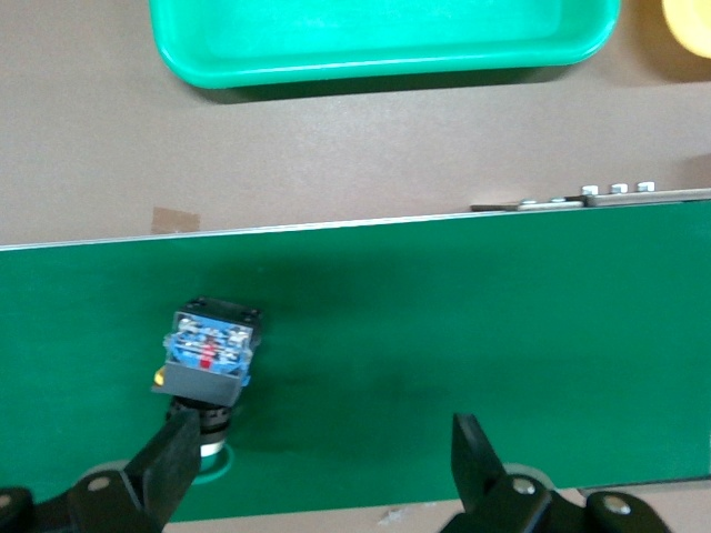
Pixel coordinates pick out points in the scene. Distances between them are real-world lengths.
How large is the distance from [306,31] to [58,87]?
151 mm

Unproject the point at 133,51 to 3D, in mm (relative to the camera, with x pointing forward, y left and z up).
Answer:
(252, 133, 128)

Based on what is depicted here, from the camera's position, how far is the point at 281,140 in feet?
0.86

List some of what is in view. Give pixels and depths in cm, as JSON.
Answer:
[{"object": "green tray", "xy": [378, 46], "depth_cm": 25.4}]

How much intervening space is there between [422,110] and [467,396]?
16.8 cm

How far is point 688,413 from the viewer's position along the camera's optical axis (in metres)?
0.23

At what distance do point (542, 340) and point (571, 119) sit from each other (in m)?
0.14

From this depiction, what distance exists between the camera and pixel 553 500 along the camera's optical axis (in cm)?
10.1

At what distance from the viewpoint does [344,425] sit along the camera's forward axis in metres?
0.22

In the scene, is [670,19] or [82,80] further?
[82,80]

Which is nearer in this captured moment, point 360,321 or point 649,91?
point 360,321

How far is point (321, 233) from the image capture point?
0.20 meters

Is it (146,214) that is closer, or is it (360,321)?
(360,321)

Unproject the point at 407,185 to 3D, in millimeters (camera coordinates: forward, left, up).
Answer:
(269, -30, 52)

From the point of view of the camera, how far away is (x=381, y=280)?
0.681 ft

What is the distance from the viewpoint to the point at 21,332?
8.16 inches

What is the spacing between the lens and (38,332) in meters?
0.21

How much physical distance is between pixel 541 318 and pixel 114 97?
27.3 cm
